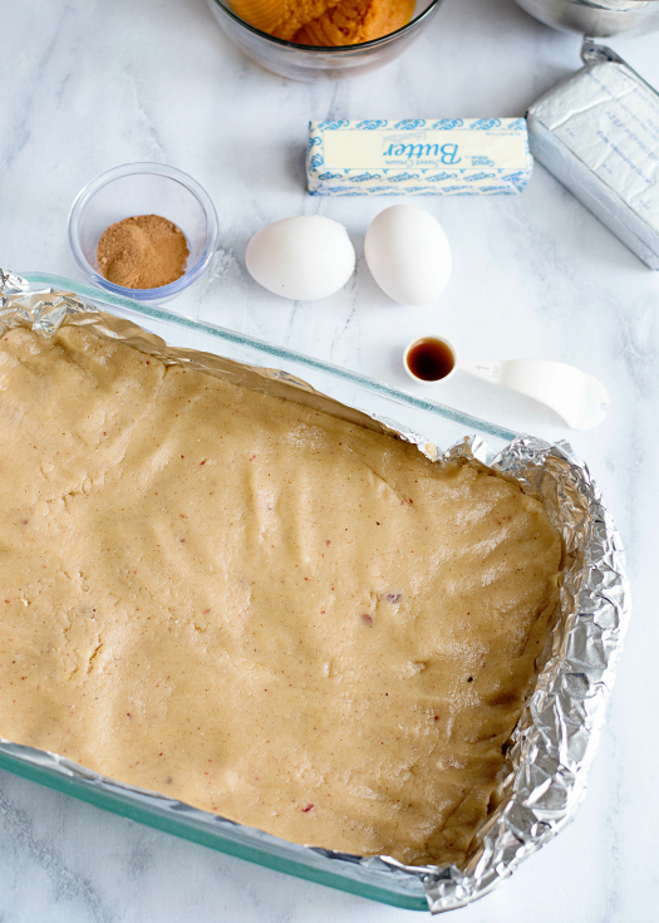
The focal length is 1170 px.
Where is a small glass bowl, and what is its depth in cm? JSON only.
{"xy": [143, 201], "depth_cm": 62.8}
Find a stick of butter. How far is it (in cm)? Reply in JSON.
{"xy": [419, 156], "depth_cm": 61.2}
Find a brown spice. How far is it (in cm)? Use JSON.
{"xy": [142, 253], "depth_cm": 60.3}
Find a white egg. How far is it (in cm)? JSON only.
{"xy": [301, 258], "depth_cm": 58.6}
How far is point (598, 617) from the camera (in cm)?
51.8
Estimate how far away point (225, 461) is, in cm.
55.4
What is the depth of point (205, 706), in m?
0.531
